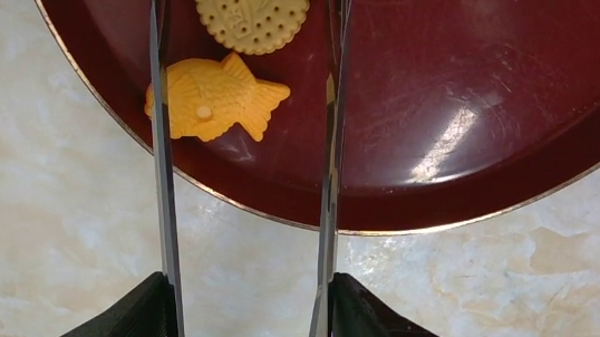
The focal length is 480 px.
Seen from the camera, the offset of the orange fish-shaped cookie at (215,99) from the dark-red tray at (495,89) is 12.9cm left, 0.8cm down and 1.0cm back.
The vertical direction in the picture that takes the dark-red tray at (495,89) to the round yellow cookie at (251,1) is up.
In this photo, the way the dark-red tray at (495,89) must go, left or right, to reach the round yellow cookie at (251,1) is left.
